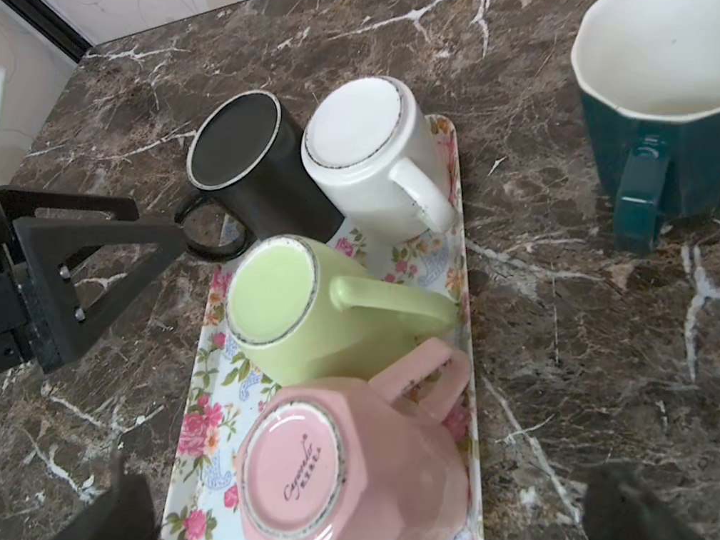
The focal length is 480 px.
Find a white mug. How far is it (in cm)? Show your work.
Location: (371, 160)
Edge pixels: (341, 87), (406, 239)
Span in pixels = √((406 - 341)² + (239 - 87)²) = 165 px
Physical span ≈ 10.6 cm
Distance = focal length × physical span / span in pixels = 480 × 10.6 / 165 = 30.8 cm
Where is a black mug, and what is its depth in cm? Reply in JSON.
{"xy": [247, 175], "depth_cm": 30.5}
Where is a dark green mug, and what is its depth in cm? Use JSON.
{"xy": [690, 38], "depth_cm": 24.1}
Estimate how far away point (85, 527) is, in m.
0.076
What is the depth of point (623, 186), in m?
0.197
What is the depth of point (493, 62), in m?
0.394
